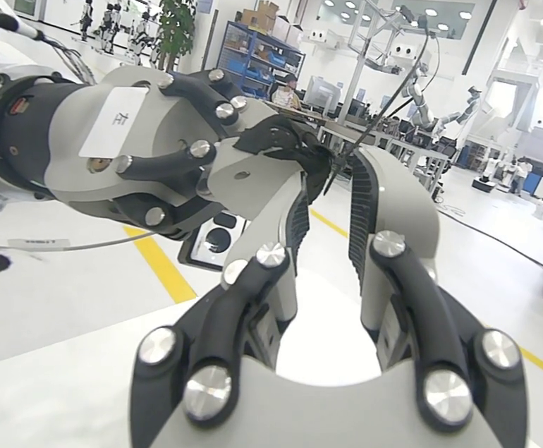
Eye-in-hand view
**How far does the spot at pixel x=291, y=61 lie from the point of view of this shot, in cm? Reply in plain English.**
The camera sees the spot at pixel x=291, y=61 at a depth of 454 cm.

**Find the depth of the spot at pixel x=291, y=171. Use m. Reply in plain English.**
In camera coordinates, the spot at pixel x=291, y=171 has a depth of 0.13 m.

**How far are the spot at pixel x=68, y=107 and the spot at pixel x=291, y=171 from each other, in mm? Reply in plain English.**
Taking depth into account, the spot at pixel x=68, y=107 and the spot at pixel x=291, y=171 are 109 mm apart.

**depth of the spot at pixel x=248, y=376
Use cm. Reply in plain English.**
The camera is separated from the spot at pixel x=248, y=376 by 7 cm.

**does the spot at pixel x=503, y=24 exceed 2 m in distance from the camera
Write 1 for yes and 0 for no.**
1

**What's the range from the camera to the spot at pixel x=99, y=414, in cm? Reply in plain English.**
The estimated depth of the spot at pixel x=99, y=414 from the camera is 36 cm.

